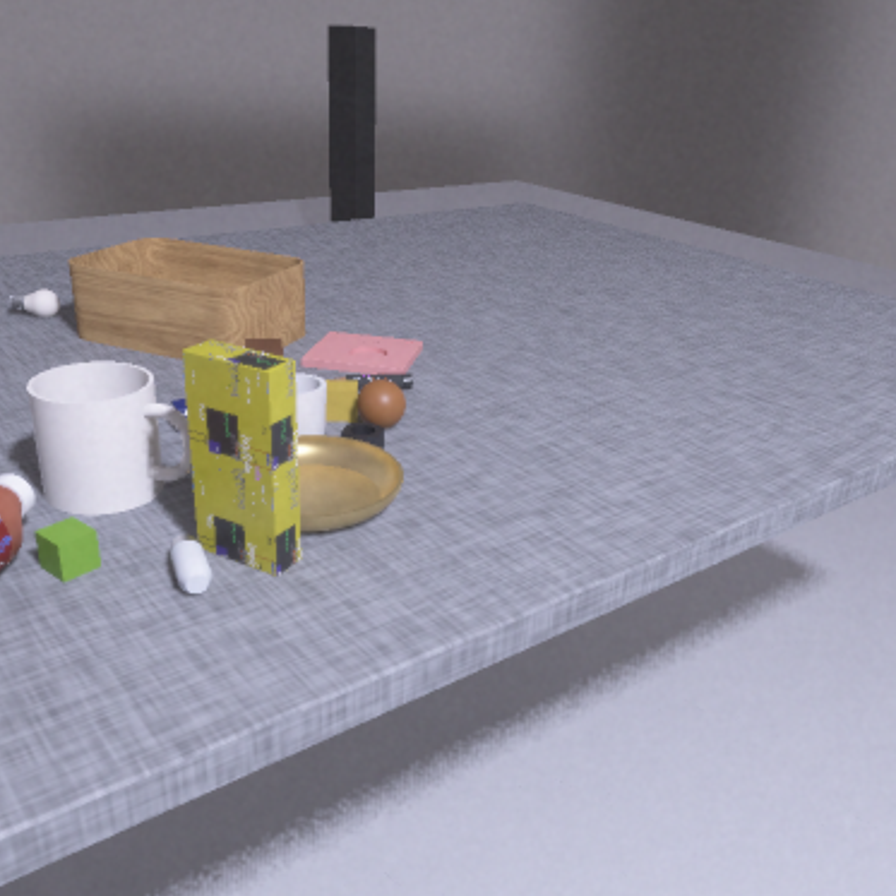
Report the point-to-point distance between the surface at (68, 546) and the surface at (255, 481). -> Around 0.12 m
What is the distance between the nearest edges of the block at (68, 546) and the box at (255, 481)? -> Around 0.06 m
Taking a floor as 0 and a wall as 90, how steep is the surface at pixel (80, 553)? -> Around 89 degrees
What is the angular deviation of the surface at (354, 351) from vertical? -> Around 86 degrees
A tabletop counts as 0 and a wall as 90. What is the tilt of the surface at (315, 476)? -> Around 1 degree
